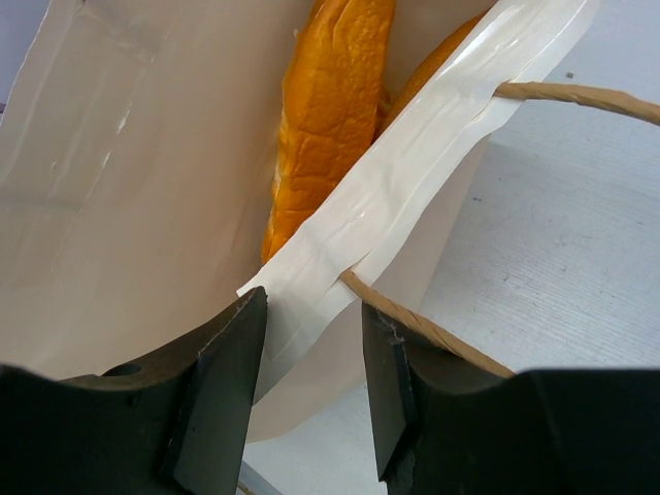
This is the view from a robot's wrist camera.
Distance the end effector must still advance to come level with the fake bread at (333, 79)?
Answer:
I'd say 0.160 m.
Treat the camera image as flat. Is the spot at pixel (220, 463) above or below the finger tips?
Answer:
In the camera image, the spot at pixel (220, 463) is below the finger tips.
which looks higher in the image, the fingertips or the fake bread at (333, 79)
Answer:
In the image, the fake bread at (333, 79) appears higher than the fingertips.
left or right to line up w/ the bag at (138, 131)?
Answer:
I'd say left.
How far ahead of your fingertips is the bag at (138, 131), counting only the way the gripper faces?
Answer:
0.091 m or so.
